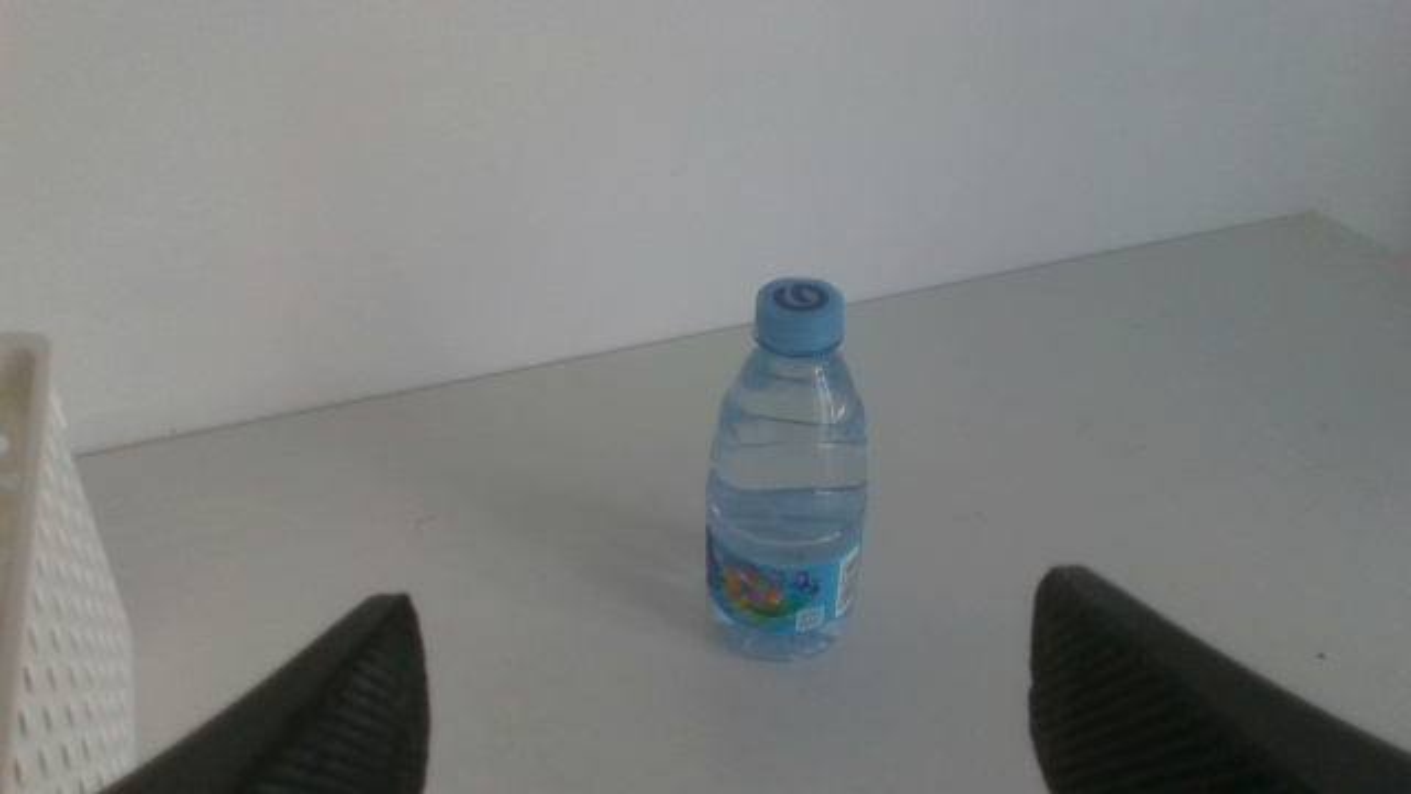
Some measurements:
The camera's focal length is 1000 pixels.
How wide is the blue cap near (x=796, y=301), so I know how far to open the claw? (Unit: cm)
2.9 cm

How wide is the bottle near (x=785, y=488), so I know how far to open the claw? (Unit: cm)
5.7 cm

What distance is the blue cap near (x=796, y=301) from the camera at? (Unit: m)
0.337 m

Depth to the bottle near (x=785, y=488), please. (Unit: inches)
14.0 in

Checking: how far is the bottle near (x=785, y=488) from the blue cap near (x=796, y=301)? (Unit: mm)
67 mm

